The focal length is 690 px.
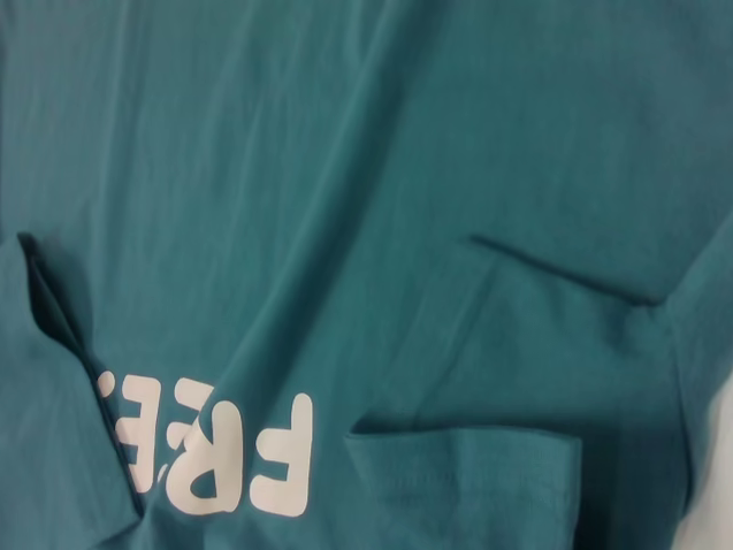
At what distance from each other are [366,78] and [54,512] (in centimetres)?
26.9

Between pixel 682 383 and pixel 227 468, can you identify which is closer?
pixel 682 383

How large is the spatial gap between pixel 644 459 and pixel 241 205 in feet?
0.656

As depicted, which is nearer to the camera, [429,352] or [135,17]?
[429,352]

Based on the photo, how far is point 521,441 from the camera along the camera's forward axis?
0.700 ft

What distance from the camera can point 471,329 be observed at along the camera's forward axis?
0.778 ft

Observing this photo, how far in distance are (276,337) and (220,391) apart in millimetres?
35

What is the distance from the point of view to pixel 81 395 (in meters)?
0.365

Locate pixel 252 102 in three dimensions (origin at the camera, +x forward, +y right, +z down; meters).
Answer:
(0.324, -0.052, -0.079)

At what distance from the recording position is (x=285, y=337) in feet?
0.914

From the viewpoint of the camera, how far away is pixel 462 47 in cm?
25.7

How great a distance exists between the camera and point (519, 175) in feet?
0.772

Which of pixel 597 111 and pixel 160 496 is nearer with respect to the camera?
pixel 597 111

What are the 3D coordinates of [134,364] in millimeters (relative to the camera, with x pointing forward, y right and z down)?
(349, -115, 44)

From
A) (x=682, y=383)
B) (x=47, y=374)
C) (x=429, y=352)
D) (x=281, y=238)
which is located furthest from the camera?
(x=47, y=374)

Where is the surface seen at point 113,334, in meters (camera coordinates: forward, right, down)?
(0.363, -0.130, 0.031)

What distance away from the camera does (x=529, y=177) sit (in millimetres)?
233

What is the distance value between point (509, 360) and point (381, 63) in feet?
0.422

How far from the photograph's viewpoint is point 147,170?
36.6cm

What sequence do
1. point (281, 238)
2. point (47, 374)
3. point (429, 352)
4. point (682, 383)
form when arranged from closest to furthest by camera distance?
point (682, 383)
point (429, 352)
point (281, 238)
point (47, 374)

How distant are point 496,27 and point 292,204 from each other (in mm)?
108

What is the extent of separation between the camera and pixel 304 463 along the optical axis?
27.0 centimetres
